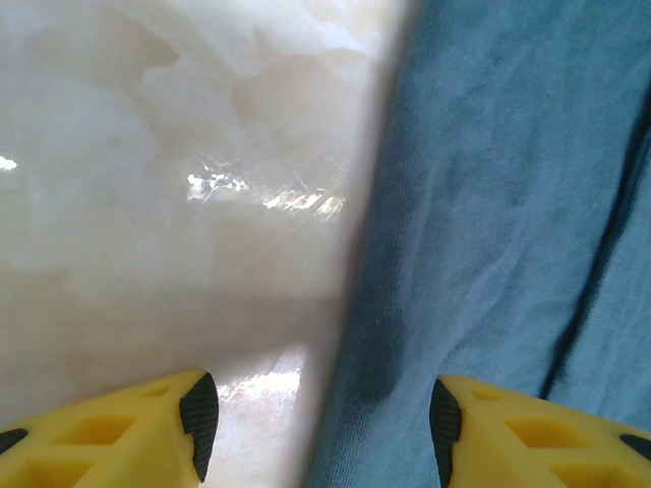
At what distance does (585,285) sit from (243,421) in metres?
0.130

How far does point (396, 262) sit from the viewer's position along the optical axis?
104 mm

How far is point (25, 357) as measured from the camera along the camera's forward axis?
0.074 metres

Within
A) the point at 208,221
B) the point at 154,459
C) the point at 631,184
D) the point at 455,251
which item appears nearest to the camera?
the point at 154,459

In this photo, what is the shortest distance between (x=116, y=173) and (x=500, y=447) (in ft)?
0.267

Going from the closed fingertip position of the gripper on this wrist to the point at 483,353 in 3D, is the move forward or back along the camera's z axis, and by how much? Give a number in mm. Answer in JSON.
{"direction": "forward", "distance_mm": 35}

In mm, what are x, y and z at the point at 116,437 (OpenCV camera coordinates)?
(-37, 35, 73)

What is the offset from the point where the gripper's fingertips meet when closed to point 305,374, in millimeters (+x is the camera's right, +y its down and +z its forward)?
(-4, -1, 9)

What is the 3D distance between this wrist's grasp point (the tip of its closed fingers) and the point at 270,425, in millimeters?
19

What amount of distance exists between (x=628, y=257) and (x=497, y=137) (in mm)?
85

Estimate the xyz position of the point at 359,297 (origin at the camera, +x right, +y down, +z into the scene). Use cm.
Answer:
(1.1, 1.3, 10.4)

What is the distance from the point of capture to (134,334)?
0.082 metres

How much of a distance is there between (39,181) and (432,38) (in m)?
0.091

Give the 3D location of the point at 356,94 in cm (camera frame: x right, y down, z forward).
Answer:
(0.9, -3.6, 9.4)

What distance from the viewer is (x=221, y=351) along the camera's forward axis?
9.2 cm

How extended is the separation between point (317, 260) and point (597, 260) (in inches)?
4.54

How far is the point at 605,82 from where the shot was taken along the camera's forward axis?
5.04 inches

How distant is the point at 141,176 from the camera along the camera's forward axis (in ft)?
0.252

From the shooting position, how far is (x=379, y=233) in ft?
0.338

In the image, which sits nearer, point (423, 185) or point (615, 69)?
point (423, 185)

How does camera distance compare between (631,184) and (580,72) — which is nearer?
(580,72)

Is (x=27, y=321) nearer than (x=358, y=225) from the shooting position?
Yes

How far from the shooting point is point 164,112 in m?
0.076

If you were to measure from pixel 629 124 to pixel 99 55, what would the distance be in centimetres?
16.1

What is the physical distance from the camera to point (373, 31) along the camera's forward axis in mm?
92

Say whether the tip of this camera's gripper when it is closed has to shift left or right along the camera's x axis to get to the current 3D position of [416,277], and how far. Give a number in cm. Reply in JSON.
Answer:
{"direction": "right", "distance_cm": 2.6}

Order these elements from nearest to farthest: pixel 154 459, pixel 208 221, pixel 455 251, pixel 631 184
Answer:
pixel 154 459 → pixel 208 221 → pixel 455 251 → pixel 631 184
